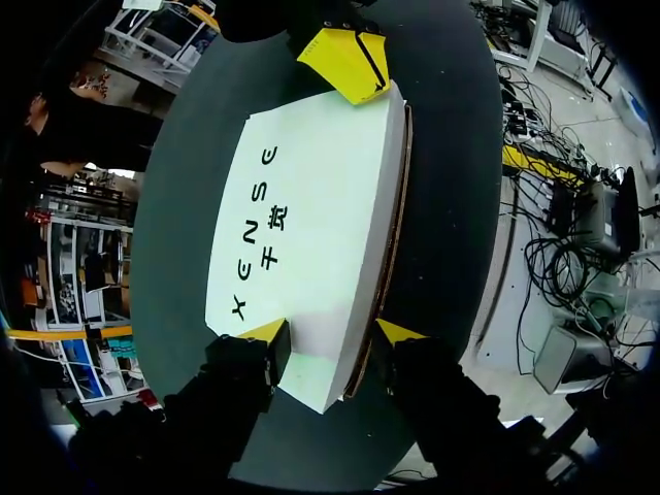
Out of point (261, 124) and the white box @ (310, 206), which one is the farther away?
Point (261, 124) is more distant.
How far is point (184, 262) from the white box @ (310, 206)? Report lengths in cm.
roughly 25.0 centimeters
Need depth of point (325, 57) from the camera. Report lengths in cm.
Maybe 7.5 centimeters.
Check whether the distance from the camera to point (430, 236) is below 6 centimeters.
No
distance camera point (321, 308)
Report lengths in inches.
It's about 3.9 inches away.
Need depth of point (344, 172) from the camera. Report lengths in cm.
That's 10.1 centimeters.
